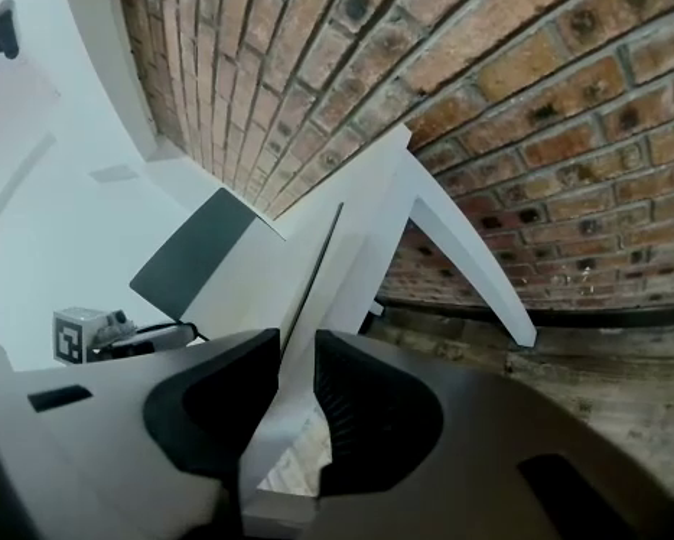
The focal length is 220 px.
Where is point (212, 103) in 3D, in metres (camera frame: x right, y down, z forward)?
(-0.307, -0.414, 0.392)

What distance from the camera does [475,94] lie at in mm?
197

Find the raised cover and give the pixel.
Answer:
(197, 254)

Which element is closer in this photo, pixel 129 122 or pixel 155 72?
pixel 155 72

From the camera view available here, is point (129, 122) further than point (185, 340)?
Yes

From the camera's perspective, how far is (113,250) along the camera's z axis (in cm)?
72.8

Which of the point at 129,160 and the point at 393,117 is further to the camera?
the point at 129,160

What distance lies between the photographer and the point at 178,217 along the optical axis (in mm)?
870

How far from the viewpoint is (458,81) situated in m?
0.192

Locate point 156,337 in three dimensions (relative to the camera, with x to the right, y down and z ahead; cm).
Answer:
(-19.9, 8.6, 20.0)

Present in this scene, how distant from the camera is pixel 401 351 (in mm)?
85

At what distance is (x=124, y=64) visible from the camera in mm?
251

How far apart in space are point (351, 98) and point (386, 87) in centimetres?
6.2

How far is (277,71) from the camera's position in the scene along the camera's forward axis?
0.266 metres

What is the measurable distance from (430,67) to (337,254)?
25.6cm

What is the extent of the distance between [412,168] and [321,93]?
7.63 inches

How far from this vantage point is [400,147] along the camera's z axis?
270 mm

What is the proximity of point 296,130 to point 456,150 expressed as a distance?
0.306 metres
